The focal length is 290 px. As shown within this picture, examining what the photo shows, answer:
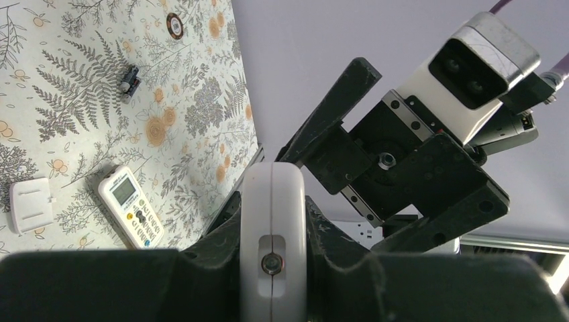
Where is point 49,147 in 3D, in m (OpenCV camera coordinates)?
(-0.240, -0.016, 0.289)

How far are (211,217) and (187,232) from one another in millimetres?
84

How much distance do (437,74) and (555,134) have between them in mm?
698

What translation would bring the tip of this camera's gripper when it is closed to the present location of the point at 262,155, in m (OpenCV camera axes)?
(-0.070, -0.044, 0.746)

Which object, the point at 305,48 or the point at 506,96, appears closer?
the point at 506,96

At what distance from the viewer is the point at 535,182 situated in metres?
0.725

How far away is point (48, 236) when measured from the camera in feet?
0.959

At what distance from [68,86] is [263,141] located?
597mm

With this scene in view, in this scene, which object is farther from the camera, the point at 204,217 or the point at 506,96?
the point at 204,217

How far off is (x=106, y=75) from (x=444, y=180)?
38.3cm

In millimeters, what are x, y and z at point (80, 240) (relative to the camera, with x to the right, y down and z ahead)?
(-234, 87, 325)

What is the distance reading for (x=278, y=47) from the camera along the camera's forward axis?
717 millimetres

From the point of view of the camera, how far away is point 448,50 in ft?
0.539

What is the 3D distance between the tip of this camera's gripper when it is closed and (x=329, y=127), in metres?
0.069

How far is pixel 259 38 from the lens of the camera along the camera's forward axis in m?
0.713

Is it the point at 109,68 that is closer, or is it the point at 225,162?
the point at 109,68

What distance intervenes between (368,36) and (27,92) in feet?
2.043

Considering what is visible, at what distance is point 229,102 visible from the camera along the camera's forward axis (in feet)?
2.205

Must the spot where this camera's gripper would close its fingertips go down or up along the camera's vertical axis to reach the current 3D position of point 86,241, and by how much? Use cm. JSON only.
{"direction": "down", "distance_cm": 7.2}

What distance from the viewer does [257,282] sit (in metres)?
0.066

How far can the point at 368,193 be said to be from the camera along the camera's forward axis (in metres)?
0.231

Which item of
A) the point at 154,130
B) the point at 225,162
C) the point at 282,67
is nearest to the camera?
the point at 154,130

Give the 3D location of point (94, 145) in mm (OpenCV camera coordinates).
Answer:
(-227, -22, 340)

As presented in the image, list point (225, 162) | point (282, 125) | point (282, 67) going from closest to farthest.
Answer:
point (225, 162), point (282, 67), point (282, 125)

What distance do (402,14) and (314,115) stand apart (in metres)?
0.562

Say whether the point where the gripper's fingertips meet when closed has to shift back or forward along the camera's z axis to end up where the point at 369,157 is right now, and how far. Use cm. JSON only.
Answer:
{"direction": "forward", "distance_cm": 6.7}

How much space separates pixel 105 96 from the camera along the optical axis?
1.147 feet
